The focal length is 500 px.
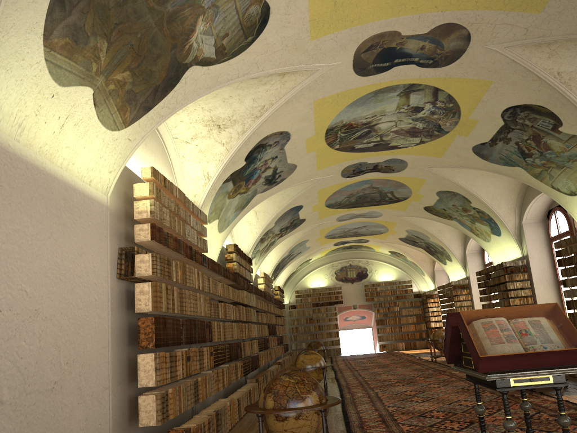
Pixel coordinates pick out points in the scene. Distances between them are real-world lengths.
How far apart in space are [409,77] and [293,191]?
7.67 metres

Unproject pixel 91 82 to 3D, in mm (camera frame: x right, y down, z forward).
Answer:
(-2514, -1843, 6377)

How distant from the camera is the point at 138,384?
7.61 meters

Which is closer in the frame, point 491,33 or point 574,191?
point 491,33

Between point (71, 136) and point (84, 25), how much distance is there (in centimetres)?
140

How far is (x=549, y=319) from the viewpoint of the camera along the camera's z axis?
6.19 meters

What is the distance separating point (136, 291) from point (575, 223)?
15273 mm

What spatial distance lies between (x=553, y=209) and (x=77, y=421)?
1779 centimetres

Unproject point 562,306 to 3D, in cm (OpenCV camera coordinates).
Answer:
(1018, 297, 1859)

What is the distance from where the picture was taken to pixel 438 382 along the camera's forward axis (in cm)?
1517

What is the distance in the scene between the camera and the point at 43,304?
5.65m

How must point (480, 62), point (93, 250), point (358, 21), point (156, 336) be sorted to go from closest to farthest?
point (93, 250)
point (156, 336)
point (358, 21)
point (480, 62)

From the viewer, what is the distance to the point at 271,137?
497 inches

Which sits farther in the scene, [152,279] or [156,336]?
[152,279]

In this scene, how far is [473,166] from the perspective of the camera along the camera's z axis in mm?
16742

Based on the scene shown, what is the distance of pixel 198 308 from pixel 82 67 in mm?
5679

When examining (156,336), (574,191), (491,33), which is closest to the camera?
(156,336)

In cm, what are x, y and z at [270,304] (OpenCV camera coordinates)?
(-91, 386, 2484)

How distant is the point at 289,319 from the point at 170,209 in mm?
28540

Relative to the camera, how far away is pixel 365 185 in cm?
2041

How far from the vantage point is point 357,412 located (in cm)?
1106

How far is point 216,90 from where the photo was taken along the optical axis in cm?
914

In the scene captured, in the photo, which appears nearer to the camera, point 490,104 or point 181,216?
point 181,216
